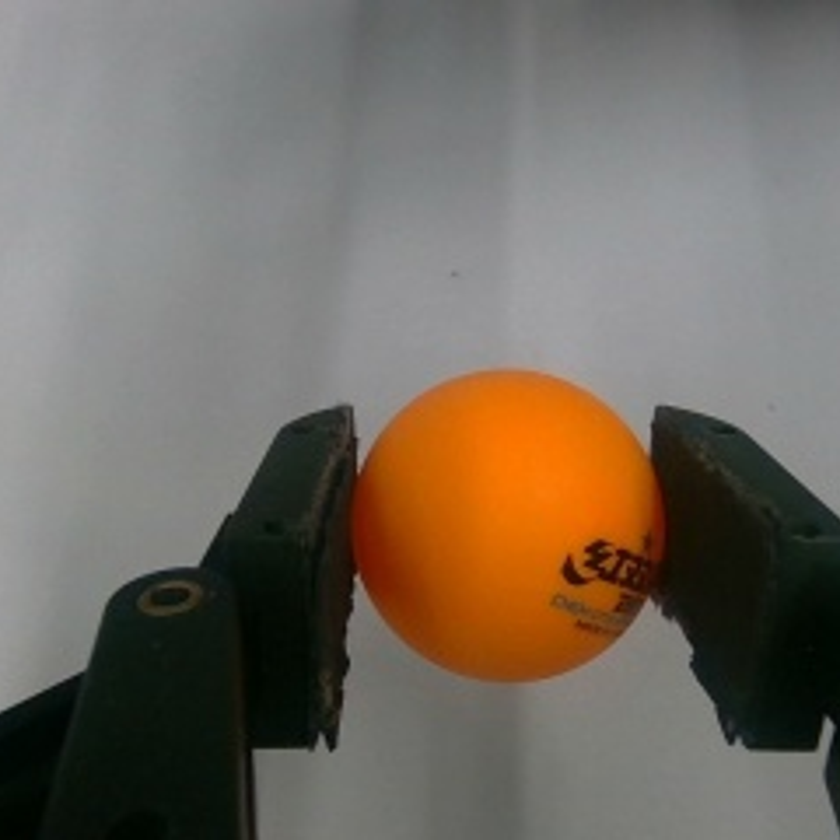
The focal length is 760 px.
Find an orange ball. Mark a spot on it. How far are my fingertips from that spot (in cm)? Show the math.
Where the fingertips would meet: at (502, 470), depth ≈ 11.4 cm
Orange ball: at (502, 523), depth ≈ 7.3 cm
Ahead = object depth - fingertip depth = 7.3 - 11.4 = -4.1 cm
Right of the fingertips ≈ -0.3 cm
Down from the fingertips ≈ 0.2 cm
Distance = sqrt(ahead^2 + right^2 + down^2) = sqrt((-4.1)^2 + (-0.3)^2 + 0.2^2) = 4.1 cm
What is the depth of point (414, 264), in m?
0.185
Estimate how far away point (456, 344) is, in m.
0.178
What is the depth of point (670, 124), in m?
0.192
